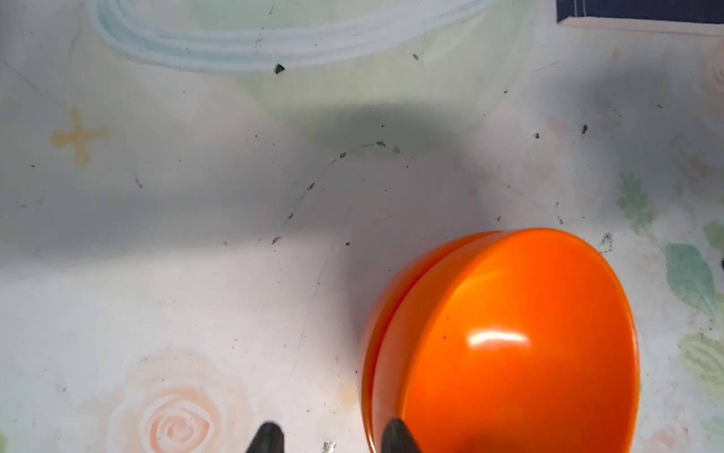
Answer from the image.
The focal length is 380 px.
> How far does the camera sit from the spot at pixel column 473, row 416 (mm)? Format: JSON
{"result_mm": 170}
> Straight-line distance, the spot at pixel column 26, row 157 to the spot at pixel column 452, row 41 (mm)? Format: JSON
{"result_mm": 209}
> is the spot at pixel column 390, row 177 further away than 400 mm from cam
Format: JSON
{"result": false}
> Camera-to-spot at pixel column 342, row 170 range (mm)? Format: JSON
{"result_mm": 191}
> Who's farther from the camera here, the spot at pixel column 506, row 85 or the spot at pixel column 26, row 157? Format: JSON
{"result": "spot at pixel column 506, row 85"}
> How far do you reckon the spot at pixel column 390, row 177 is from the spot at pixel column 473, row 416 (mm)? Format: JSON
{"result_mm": 108}
